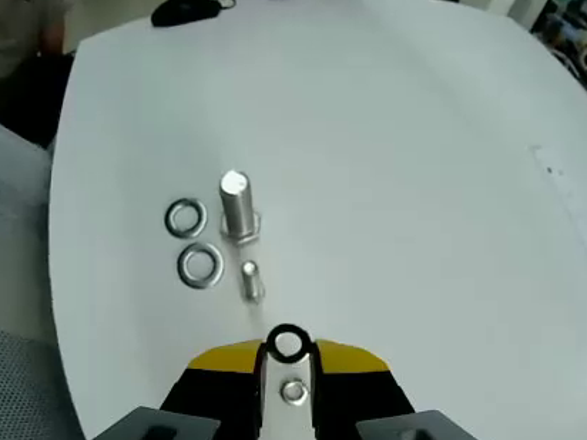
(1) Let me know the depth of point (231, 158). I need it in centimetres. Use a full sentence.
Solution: The range from the camera to point (231, 158) is 25.9 cm.
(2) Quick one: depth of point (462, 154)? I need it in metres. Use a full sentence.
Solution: The range from the camera to point (462, 154) is 0.292 m.
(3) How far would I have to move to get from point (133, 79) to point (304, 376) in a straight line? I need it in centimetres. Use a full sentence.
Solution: Measured point to point, point (133, 79) and point (304, 376) are 36.5 cm apart.
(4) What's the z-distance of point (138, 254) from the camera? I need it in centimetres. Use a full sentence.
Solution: The range from the camera to point (138, 254) is 21.3 cm.
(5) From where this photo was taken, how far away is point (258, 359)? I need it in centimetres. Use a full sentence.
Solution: Relative to the camera, point (258, 359) sits at a depth of 9.2 cm.
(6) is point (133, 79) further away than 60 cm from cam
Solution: no
